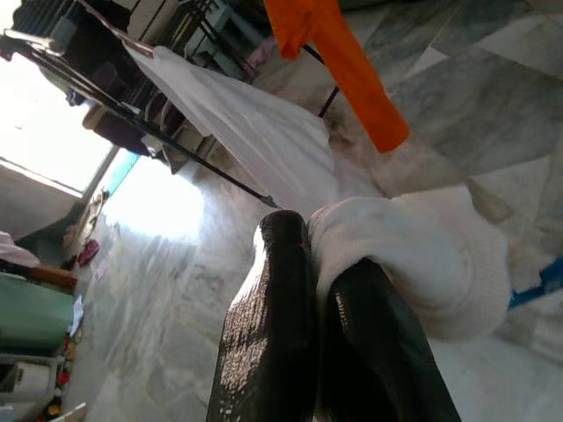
I'd like the distance from the camera to the point at <86, 86>.
[1] 1843 mm [2] 1115 mm [3] 3047 mm [4] 674 mm
2
closest to cam between the point at <512, 42> and the point at <400, 243>?
[1] the point at <400, 243> [2] the point at <512, 42>
1
So how far away from us is the point at <47, 39> in this picture?
[1] 553 mm [2] 1002 mm
1
How much distance separates the camera from the point at <412, 134>?
[1] 1032 mm [2] 1631 mm
1
Tell me the distance from the camera to the point at <415, 180>.
[1] 2567 mm [2] 1573 mm [3] 964 mm [4] 4188 mm
3
please estimate depth for the point at <451, 276>
[1] 86 mm [2] 46 mm
1
How far do you reckon the point at <47, 39> is from the point at <412, 134>?
[1] 1639 mm [2] 884 mm [3] 3039 mm [4] 477 mm
2
